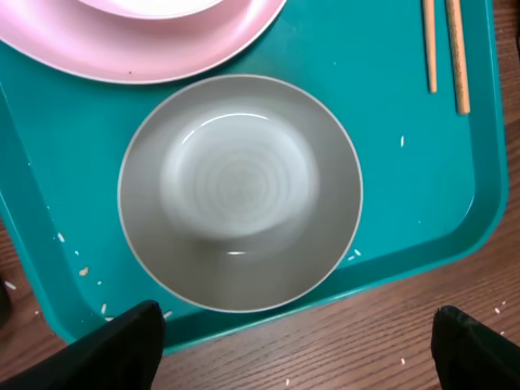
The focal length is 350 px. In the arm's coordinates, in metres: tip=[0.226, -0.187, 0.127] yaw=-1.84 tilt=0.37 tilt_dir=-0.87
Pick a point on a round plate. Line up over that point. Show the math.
Round plate: at (239, 179)
Going straight down, the gripper lands at: (253, 216)
Error right in the image: about -0.008 m
Error up in the image: about 0.024 m
Image right, in the arm's axes = (cos(yaw), sin(yaw)) = (cos(-1.84), sin(-1.84)) = (-0.266, -0.964)
Image up, in the arm's axes = (-sin(yaw), cos(yaw)) = (0.964, -0.266)
Move = error right * image right + error up * image up = -0.008 * (-0.266, -0.964) + 0.024 * (0.964, -0.266) = (0.025, 0.001) m
Target = tip + move = (0.226, -0.187) + (0.025, 0.001) = (0.251, -0.186) m
Distance to move = sqrt(0.025^2 + 0.001^2) = 0.025 m
Lined up already (within 0.02 m)? 0.025 >= 0.02, so no
